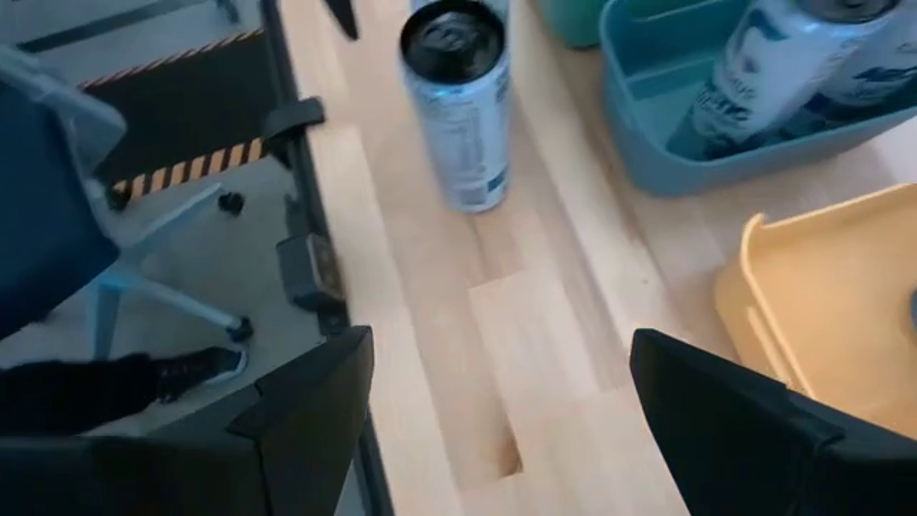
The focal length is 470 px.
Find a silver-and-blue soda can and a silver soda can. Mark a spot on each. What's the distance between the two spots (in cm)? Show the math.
Silver-and-blue soda can: at (797, 36), depth: about 22.0 cm
Silver soda can: at (453, 33), depth: about 23.4 cm
Offset across the image: about 16.5 cm
Depth offset = 23.4 - 22.0 = 1.4 cm
Straight-line distance = sqrt(offset across the image^2 + depth offset^2) = sqrt(16.5^2 + 1.4^2) = 16.6 cm
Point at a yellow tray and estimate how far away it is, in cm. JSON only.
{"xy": [817, 284], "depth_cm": 32.4}
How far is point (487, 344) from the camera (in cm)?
33.8
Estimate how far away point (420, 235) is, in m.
0.369
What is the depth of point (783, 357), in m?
0.250
